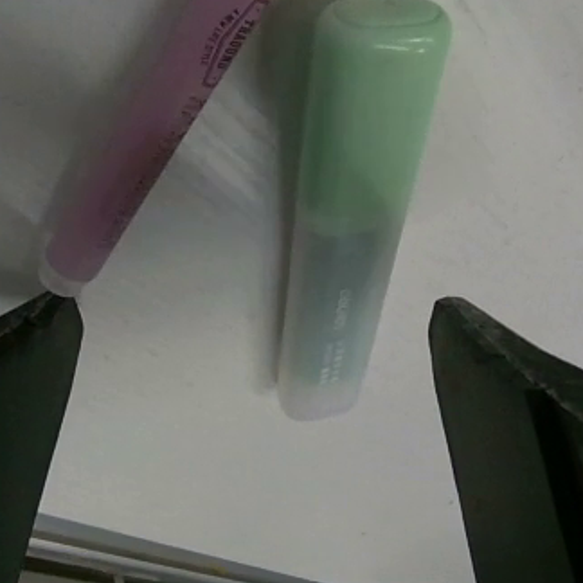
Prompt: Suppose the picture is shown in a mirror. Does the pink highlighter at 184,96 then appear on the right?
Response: yes

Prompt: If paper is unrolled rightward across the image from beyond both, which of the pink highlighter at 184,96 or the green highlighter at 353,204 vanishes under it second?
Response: the green highlighter

